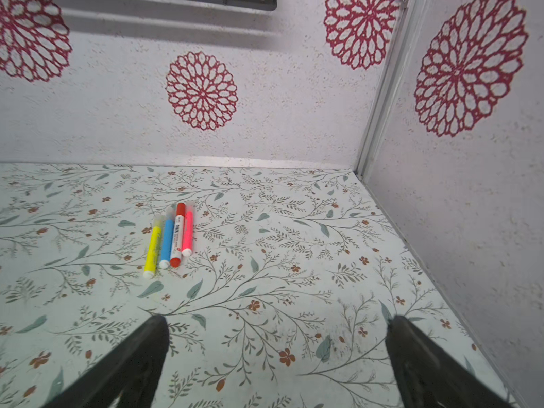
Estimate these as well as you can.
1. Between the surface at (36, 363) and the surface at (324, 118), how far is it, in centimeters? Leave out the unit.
66.2
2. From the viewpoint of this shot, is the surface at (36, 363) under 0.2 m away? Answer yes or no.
no
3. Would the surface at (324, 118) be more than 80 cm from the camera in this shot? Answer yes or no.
no
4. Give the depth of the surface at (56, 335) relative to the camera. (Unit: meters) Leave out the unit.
0.286
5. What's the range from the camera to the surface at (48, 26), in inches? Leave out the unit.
18.4
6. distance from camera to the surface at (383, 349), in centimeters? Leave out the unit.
29.4
